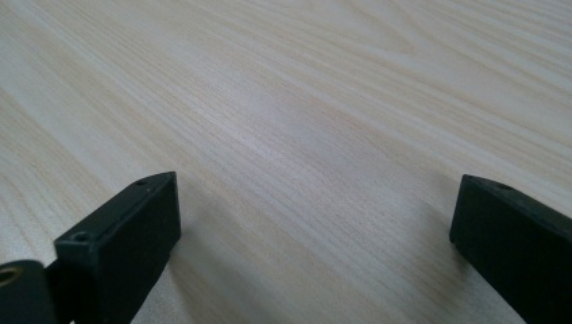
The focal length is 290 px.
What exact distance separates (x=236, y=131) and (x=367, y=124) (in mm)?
53

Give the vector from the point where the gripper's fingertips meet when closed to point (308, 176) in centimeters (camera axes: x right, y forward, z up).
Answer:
(0.0, -0.4, 0.1)

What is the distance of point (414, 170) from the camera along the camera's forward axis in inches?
4.33

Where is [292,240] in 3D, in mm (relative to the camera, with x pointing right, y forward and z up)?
(2, 98, -26)

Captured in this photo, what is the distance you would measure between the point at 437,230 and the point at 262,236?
60 millimetres

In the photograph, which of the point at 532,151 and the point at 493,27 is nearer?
the point at 532,151

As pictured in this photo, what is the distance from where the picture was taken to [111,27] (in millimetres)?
146

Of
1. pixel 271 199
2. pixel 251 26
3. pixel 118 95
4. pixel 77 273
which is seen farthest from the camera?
pixel 251 26

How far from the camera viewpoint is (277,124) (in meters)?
0.119

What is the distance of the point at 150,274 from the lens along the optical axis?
0.068 m

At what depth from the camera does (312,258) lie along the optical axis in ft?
0.312

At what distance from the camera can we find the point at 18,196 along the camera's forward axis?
0.104 meters

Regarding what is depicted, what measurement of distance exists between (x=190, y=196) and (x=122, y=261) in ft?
0.159

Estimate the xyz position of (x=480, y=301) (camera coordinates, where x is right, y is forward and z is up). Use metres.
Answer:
(0.060, 0.089, -0.043)

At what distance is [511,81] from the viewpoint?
0.428 feet

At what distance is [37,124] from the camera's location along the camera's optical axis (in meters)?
0.119

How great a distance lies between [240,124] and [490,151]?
99 mm

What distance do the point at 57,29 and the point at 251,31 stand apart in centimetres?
9.8

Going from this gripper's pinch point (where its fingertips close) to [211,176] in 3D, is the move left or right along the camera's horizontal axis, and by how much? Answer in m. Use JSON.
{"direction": "left", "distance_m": 0.036}

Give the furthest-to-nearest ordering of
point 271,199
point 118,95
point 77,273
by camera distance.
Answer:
point 118,95
point 271,199
point 77,273

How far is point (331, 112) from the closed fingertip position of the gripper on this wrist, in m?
0.030

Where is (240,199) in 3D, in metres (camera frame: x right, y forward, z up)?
(-0.016, 0.104, -0.013)

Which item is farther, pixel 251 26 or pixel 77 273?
pixel 251 26

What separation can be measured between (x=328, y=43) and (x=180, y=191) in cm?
9.6

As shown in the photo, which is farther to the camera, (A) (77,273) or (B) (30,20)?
(B) (30,20)

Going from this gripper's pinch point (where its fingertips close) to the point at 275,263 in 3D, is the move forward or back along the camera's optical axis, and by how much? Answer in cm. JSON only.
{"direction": "back", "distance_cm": 1.8}

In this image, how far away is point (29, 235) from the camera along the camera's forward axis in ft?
0.321
